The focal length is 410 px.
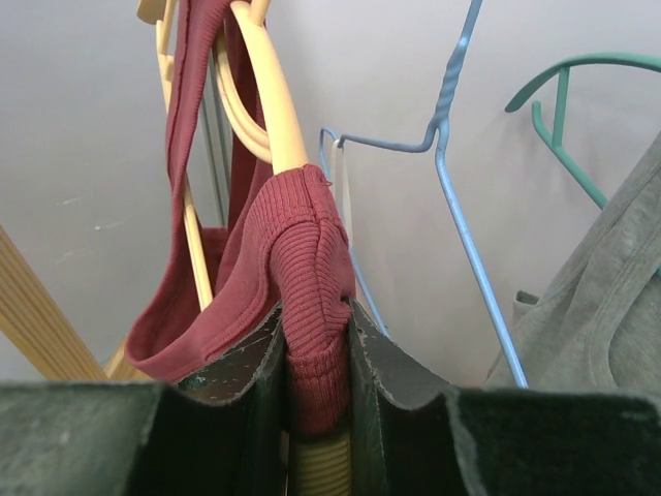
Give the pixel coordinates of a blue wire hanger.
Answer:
(461,220)

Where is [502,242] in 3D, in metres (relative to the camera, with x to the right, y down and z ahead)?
(0.188, -0.010, 0.441)

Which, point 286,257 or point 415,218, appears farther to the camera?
point 415,218

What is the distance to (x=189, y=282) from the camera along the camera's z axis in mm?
233

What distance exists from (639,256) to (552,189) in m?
0.155

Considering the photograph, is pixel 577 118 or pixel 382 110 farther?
pixel 382 110

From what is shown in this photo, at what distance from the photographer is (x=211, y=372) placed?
0.081 metres

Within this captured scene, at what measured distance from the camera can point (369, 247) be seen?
1.915 ft

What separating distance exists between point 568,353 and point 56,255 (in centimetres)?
60.6

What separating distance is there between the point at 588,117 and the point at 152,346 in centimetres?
37.5

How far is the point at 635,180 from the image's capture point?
0.790 feet

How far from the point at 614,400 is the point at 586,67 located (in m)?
0.378

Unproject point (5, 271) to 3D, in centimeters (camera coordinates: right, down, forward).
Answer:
(-27.6, 1.7, 34.0)

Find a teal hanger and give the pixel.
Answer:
(563, 114)

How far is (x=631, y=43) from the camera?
0.292 metres

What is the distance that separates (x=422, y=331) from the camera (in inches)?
23.65

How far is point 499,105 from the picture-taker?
0.372 metres

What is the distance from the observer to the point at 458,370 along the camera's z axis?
592 millimetres

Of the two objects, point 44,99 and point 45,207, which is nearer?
point 44,99
